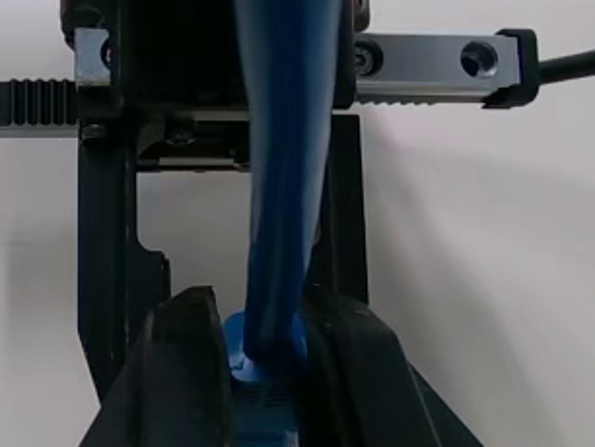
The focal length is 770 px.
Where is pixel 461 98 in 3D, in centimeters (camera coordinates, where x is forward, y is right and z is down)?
(13.7, 2.7, -2.1)

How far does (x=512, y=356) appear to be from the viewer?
7.16 inches

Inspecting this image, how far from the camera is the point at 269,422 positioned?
3.54 inches

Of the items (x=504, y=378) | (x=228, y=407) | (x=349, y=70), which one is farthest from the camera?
(x=504, y=378)

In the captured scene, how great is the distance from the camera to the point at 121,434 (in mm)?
67

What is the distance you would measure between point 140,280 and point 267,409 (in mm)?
44

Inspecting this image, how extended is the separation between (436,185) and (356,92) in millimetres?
104

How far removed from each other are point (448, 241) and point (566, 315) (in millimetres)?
32

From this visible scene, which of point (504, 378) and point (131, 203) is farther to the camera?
point (504, 378)

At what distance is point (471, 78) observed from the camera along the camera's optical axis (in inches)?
5.20

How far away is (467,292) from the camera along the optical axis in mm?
193

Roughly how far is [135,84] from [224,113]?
0.052ft

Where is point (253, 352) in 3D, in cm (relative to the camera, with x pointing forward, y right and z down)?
(8.4, -0.5, 1.4)

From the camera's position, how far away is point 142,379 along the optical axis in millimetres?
71

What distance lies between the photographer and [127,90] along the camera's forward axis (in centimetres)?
11.0

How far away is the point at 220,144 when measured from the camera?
14.1 cm

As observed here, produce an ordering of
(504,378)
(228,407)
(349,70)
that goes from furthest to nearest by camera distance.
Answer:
(504,378)
(349,70)
(228,407)

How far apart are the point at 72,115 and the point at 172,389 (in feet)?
0.26

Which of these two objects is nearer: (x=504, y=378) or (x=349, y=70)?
(x=349, y=70)

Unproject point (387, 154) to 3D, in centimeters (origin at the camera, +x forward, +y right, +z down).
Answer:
(22.4, 2.5, -1.9)

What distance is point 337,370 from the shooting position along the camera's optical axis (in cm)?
7.5

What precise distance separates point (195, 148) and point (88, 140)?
0.89 inches
